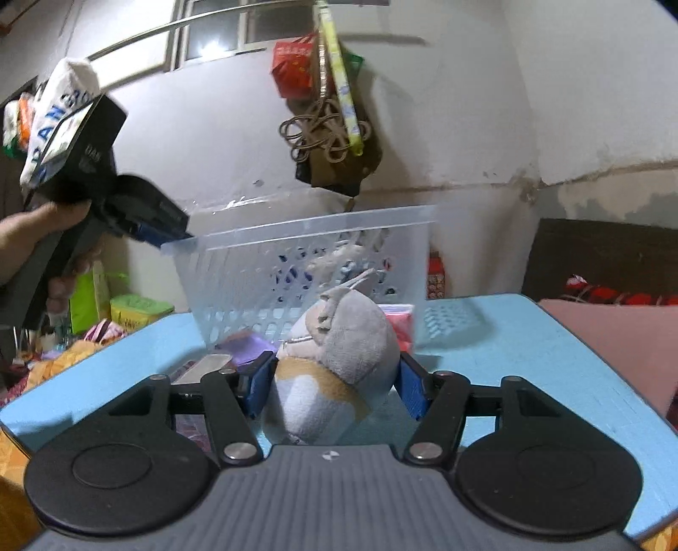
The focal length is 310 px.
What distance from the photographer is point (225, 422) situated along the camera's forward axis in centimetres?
6.7

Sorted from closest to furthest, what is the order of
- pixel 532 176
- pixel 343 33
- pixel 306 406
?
pixel 306 406
pixel 343 33
pixel 532 176

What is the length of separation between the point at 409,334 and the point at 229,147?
111.4 centimetres

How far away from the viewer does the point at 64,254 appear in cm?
17.0

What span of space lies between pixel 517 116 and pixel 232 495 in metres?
1.490

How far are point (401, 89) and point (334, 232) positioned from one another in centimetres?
110.8

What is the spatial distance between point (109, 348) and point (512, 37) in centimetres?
181.7

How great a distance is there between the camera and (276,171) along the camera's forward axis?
1098 mm

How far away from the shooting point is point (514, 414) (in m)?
0.064

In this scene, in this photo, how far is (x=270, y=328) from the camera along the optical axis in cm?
28.4

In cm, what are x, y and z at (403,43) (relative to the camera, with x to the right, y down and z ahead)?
(28.6, -98.4, 100.9)

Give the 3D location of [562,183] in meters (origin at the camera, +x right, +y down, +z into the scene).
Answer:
(0.892, -0.387, 0.958)

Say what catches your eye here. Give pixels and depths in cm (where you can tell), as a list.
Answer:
- blue table [530, 352]: 23.6 cm
- grey-and-orange plush toy [339, 356]: 11.4 cm
- pink tissue pack [401, 324]

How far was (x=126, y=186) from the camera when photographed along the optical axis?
19.7 centimetres

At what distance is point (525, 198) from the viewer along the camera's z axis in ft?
3.669

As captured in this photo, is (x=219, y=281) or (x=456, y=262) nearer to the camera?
(x=219, y=281)

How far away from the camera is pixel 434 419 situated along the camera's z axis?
6.9 cm

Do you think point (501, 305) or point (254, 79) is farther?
point (254, 79)
